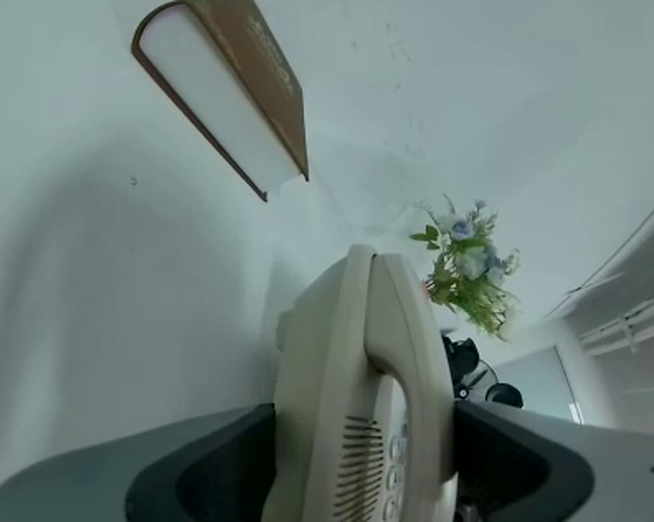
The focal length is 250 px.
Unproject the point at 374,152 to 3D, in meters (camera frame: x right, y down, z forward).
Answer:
(0.081, -0.198, 0.432)

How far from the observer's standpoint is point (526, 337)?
2.311 m

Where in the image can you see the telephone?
(357, 448)

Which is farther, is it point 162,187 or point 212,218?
point 212,218

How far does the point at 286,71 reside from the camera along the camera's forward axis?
0.876 feet

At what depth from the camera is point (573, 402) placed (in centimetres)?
171.5

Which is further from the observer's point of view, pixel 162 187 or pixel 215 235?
pixel 215 235

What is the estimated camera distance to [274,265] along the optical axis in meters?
0.218

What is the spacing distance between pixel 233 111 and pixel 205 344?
0.148m

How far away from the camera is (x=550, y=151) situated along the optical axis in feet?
1.363

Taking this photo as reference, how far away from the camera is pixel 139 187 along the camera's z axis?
0.111 meters

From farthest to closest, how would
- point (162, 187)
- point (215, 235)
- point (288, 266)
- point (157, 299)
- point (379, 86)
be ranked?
point (379, 86), point (288, 266), point (215, 235), point (162, 187), point (157, 299)

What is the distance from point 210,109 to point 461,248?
16.86 inches

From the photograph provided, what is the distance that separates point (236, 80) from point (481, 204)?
17.80 inches

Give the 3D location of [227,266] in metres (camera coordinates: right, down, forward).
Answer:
(-0.064, 0.003, 0.158)

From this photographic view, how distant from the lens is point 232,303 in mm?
151

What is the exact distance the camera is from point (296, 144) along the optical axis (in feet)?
0.682

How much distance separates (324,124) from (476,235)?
1.121 feet
